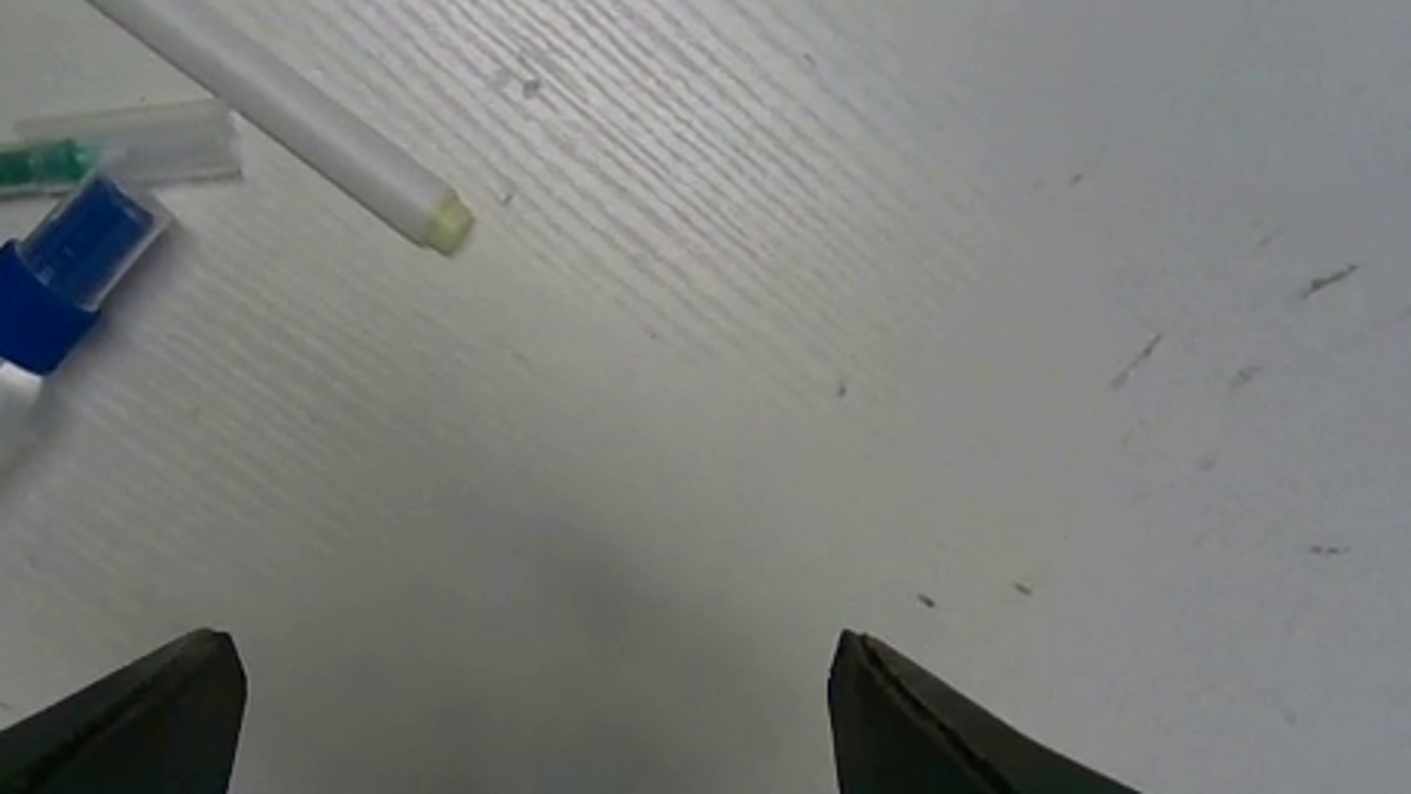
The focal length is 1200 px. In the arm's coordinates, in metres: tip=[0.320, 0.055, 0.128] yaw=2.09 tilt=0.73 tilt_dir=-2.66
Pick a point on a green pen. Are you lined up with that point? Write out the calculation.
Green pen: at (172, 142)
Where the gripper would land if lowered straight down: (535, 520)
Gap right in the picture ≈ -0.075 m
Gap up in the picture ≈ 0.077 m
Picture right, in the arm's axes = (cos(yaw), sin(yaw)) = (cos(2.09), sin(2.09)) = (-0.496, 0.868)
Picture up, in the arm's axes = (-sin(yaw), cos(yaw)) = (-0.868, -0.496)
Move = gap right × picture right + gap up × picture up = -0.075 × (-0.496, 0.868) + 0.077 × (-0.868, -0.496) = (-0.030, -0.103) m
Target = tip + move = (0.320, 0.055) + (-0.030, -0.103) = (0.290, -0.048) m
Length of the move = √((-0.030)² + (-0.103)²) = 0.107 m
Lined up (within 0.02 m)? 0.107 ≥ 0.02, so no
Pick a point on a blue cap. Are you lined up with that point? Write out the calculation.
Blue cap: at (29, 303)
Where the gripper would land if lowered straight down: (535, 520)
Gap right in the picture ≈ -0.096 m
Gap up in the picture ≈ 0.045 m
Picture right, in the arm's axes = (cos(yaw), sin(yaw)) = (cos(2.09), sin(2.09)) = (-0.496, 0.868)
Picture up, in the arm's axes = (-sin(yaw), cos(yaw)) = (-0.868, -0.496)
Move = gap right × picture right + gap up × picture up = -0.096 × (-0.496, 0.868) + 0.045 × (-0.868, -0.496) = (0.009, -0.106) m
Target = tip + move = (0.320, 0.055) + (0.009, -0.106) = (0.329, -0.051) m
Length of the move = √(0.009² + (-0.106)²) = 0.106 m
Lined up (within 0.02 m)? 0.106 ≥ 0.02, so no
